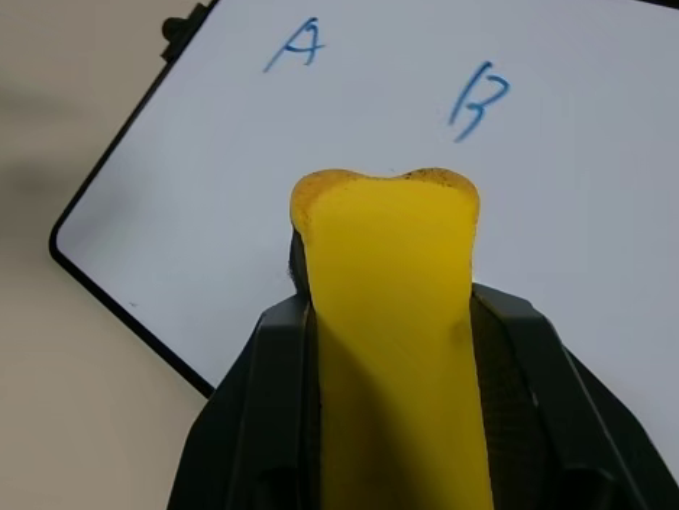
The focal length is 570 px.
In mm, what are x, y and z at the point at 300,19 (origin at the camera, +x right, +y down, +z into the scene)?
(-16, -96, 234)

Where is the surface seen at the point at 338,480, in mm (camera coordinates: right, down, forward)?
(0, 35, 89)

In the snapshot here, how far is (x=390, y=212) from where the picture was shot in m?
0.099

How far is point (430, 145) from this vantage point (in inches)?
7.52

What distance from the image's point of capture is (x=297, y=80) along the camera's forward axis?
222 mm

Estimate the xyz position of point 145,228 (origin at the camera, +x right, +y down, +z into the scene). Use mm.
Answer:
(-78, -11, 229)

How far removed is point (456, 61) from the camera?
19.8 centimetres

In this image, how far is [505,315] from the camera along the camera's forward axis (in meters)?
0.082

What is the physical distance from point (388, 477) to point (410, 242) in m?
0.038

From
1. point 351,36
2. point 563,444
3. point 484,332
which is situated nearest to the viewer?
point 563,444

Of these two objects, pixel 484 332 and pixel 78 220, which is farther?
pixel 78 220

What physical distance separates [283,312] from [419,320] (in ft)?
0.073

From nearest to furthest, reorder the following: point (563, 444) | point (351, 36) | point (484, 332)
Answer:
1. point (563, 444)
2. point (484, 332)
3. point (351, 36)

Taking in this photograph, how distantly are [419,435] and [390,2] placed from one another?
17.8 centimetres

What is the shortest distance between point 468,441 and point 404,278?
0.091 feet

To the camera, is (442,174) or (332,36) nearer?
(442,174)

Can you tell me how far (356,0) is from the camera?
0.225 m

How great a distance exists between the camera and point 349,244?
96 millimetres

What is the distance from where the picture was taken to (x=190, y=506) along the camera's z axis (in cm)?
6.0

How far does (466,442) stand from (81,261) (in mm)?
195

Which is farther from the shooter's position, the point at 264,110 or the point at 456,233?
the point at 264,110

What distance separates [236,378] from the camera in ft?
0.243
